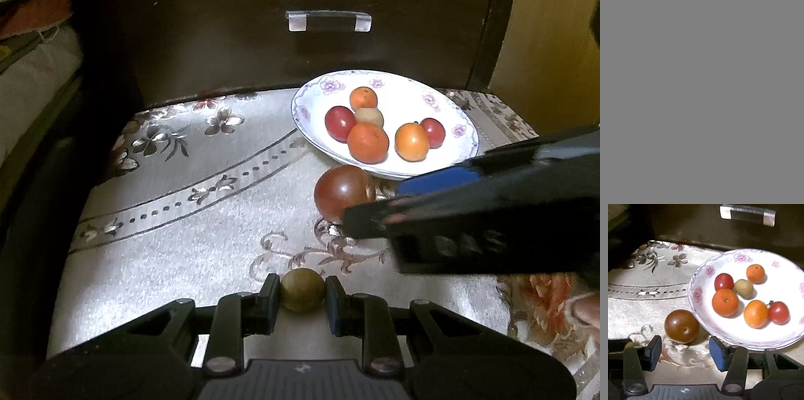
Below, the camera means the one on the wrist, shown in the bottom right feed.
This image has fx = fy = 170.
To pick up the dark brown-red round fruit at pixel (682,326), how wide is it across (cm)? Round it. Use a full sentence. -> From the image, the width of the dark brown-red round fruit at pixel (682,326) is estimated at 4 cm.
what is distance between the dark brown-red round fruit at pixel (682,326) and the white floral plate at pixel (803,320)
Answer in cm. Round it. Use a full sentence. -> The Euclidean distance from the dark brown-red round fruit at pixel (682,326) to the white floral plate at pixel (803,320) measures 15 cm.
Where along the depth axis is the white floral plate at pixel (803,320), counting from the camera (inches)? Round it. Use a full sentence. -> Seen from the camera, the white floral plate at pixel (803,320) lies at a depth of 7 in.
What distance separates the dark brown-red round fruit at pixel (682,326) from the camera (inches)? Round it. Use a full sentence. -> The camera sees the dark brown-red round fruit at pixel (682,326) at a depth of 7 in.
